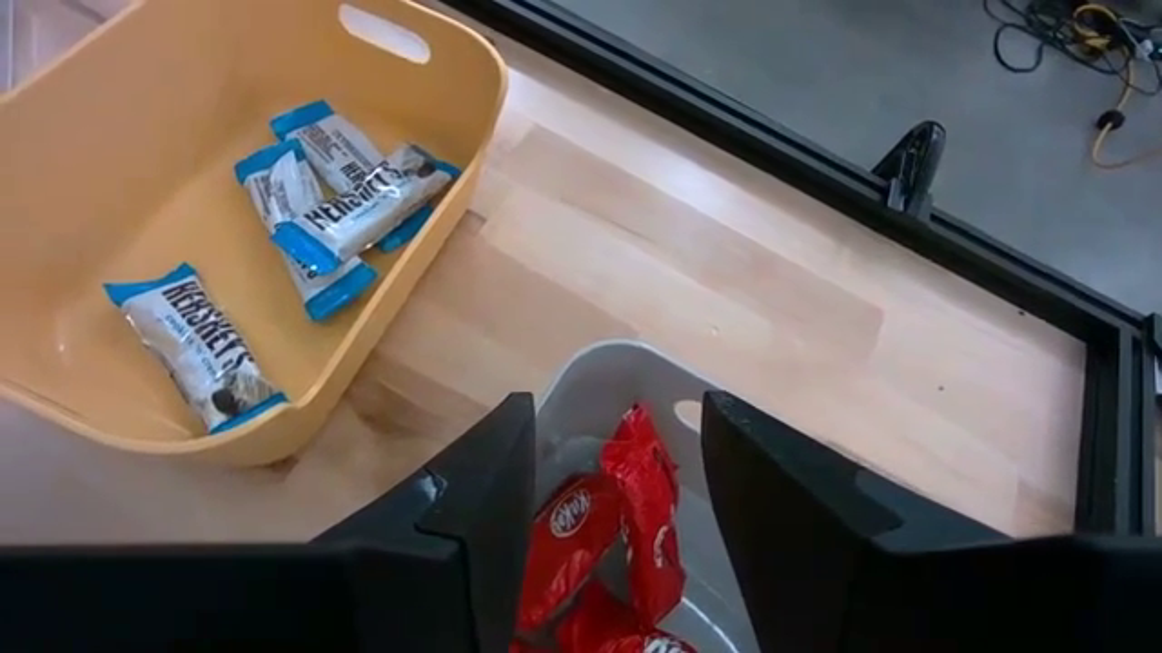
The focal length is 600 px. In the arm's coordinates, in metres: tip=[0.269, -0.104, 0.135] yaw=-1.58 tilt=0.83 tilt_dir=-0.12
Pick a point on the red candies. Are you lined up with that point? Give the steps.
Red candies: at (600, 528)
Going straight down, the gripper lands at: (567, 522)
Gap right in the picture: about 0.012 m
Gap up in the picture: about -0.002 m
Picture right, in the arm's axes = (cos(yaw), sin(yaw)) = (cos(-1.58), sin(-1.58)) = (-0.009, -1.000)
Picture up, in the arm's axes = (-sin(yaw), cos(yaw)) = (1.000, -0.009)
Move = gap right * picture right + gap up * picture up = 0.012 * (-0.009, -1.000) + (-0.002) * (1.000, -0.009) = (-0.002, -0.012) m
New position = tip + move = (0.269, -0.104) + (-0.002, -0.012) = (0.267, -0.116) m
Distance to move = sqrt((-0.002)^2 + (-0.012)^2) = 0.012 m
Lined up (within 0.02 m)? 0.012 < 0.02, so yes
